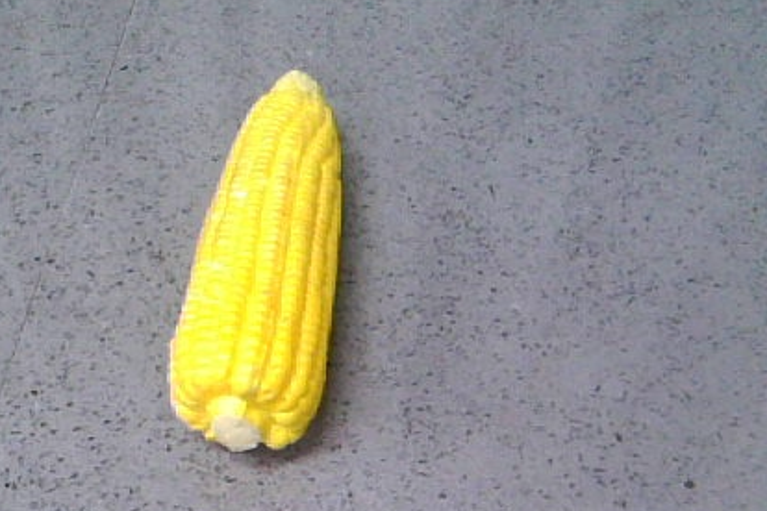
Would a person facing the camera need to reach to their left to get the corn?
no
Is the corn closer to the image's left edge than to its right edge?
yes
